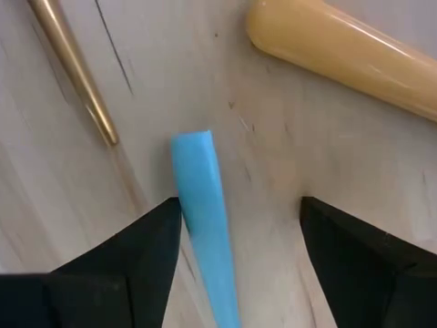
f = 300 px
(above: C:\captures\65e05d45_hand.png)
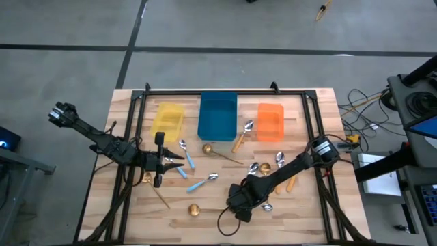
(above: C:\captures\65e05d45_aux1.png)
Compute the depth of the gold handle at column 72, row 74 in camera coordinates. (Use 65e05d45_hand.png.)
9 cm
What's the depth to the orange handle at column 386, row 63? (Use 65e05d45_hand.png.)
8 cm
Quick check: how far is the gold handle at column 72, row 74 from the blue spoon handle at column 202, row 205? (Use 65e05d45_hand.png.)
6 cm
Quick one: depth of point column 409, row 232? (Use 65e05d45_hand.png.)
10 cm
